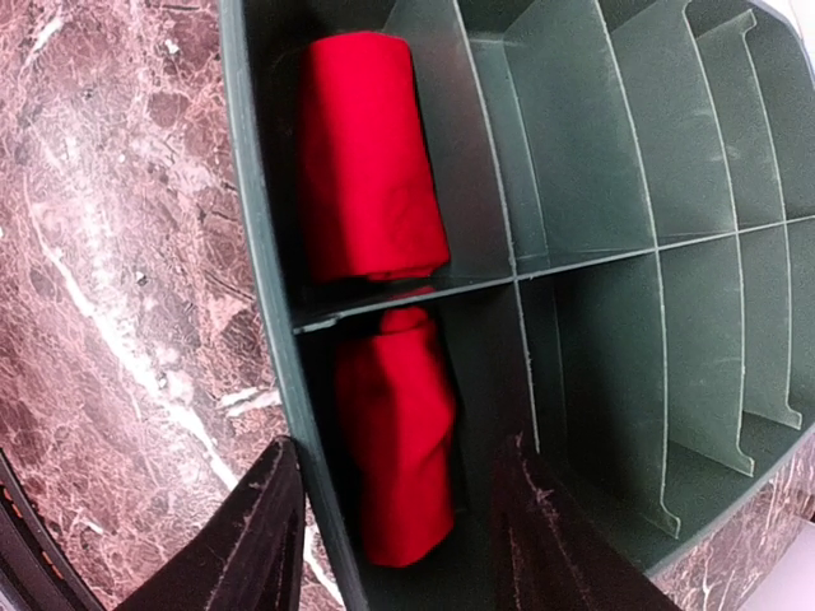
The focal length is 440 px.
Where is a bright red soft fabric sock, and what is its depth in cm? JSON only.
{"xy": [369, 209], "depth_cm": 13.0}
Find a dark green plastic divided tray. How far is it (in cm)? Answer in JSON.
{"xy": [620, 145], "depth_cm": 13.3}
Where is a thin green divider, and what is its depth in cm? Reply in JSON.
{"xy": [701, 273], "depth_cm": 15.9}
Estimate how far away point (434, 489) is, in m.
0.136
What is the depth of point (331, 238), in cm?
13.3
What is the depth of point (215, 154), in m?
0.152
